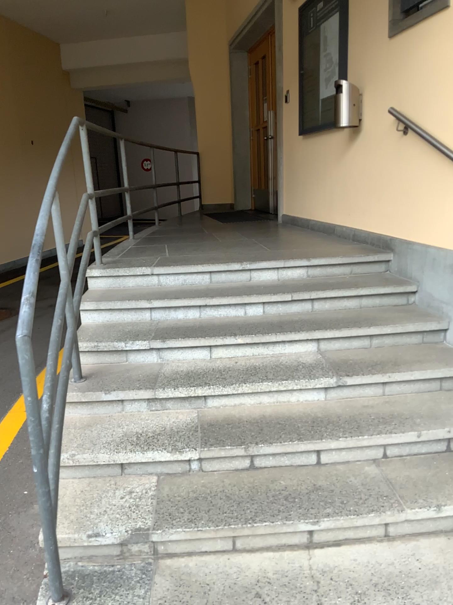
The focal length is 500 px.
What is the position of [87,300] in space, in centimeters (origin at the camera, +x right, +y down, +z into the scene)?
(-86, 3, 311)

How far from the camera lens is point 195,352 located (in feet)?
9.00

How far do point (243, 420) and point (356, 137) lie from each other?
8.13 feet

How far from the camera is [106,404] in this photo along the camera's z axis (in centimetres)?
249

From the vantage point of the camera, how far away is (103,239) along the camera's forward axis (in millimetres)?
3713

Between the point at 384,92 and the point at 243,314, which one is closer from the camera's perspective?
the point at 243,314

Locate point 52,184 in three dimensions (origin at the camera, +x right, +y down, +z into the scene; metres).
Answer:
(-0.84, -0.54, 2.39)

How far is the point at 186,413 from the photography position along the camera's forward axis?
2.43m

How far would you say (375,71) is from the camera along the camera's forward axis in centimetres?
339

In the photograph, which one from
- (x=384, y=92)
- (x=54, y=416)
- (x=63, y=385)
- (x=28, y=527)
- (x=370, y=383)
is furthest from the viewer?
(x=384, y=92)

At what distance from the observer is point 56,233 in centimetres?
239

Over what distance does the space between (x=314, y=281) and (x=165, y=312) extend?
0.98m

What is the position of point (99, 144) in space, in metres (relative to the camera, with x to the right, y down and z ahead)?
(-0.85, -1.02, 3.35)

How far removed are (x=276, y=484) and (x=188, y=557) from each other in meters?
0.45

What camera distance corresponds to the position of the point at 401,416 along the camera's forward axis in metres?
2.33

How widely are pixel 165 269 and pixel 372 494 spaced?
1.90 m

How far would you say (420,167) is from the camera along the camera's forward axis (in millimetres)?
3002

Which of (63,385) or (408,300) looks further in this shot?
(408,300)

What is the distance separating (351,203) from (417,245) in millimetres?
972

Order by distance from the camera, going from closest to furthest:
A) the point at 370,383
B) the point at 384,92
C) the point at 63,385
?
the point at 63,385 < the point at 370,383 < the point at 384,92

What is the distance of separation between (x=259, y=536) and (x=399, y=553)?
53 cm

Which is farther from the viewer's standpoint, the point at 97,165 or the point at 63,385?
the point at 97,165

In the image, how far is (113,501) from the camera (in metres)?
2.03
